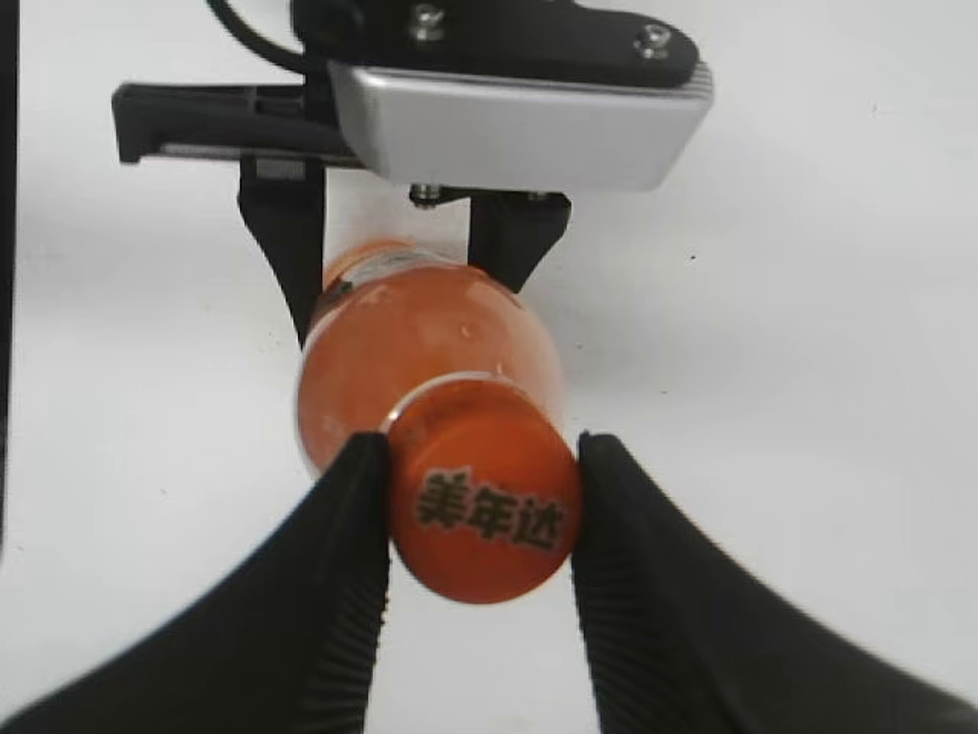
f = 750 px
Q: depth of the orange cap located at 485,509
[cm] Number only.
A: 10.4
